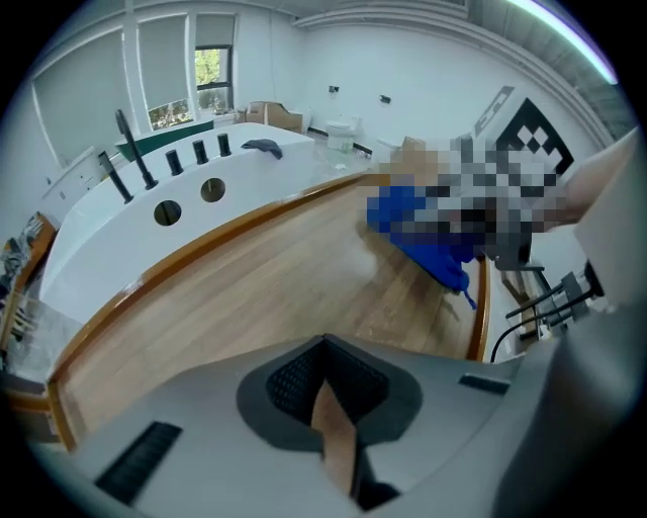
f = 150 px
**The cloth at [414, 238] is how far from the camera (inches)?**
6.2

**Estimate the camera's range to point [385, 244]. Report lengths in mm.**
186

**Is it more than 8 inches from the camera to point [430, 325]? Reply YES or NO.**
NO.

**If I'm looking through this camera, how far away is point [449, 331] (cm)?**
13.4

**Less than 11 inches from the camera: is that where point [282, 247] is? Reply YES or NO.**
YES.

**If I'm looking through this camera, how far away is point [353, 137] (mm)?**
2314

